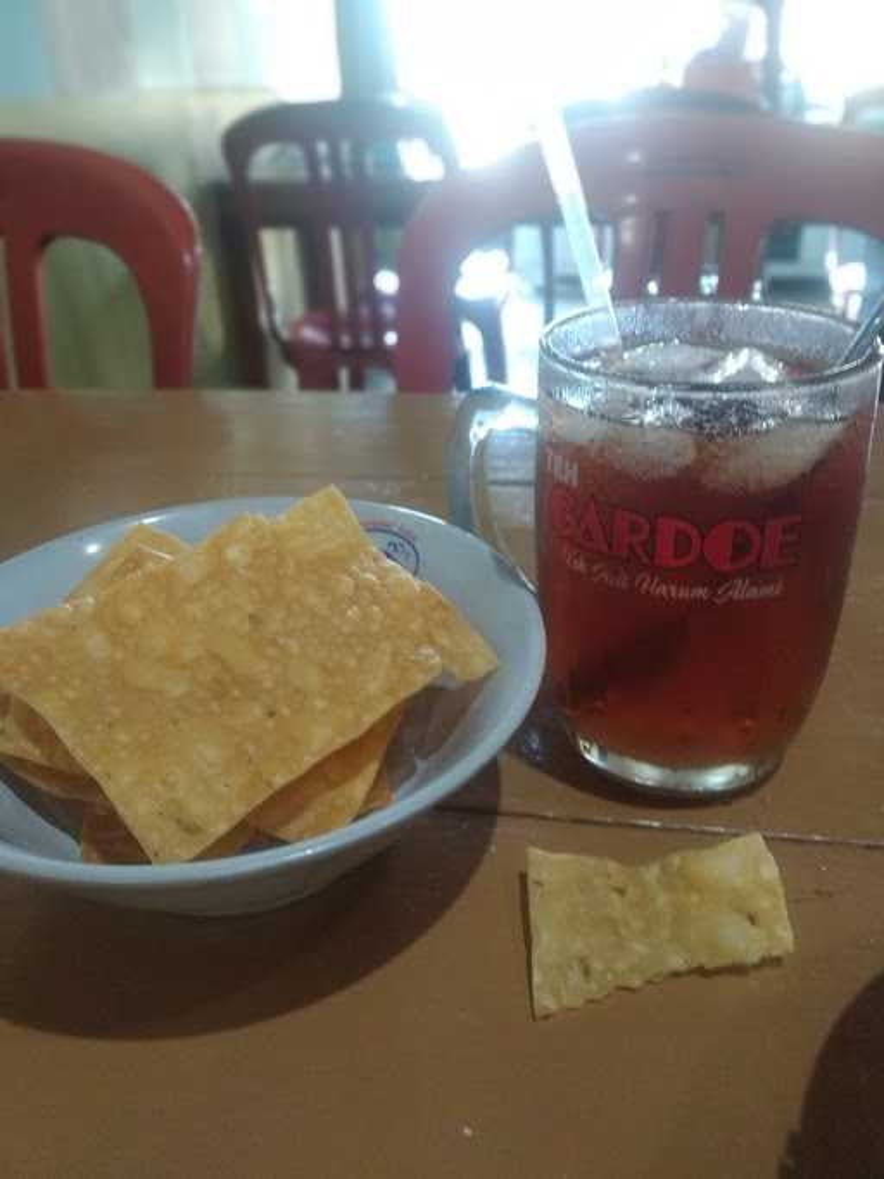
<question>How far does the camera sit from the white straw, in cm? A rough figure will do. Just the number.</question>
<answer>50</answer>
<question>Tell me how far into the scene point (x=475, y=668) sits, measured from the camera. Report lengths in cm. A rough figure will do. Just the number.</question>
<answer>47</answer>
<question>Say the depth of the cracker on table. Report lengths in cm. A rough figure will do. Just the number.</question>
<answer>45</answer>
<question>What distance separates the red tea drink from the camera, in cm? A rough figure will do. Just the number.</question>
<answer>45</answer>
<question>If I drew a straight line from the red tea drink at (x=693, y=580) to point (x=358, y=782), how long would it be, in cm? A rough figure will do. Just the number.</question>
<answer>10</answer>
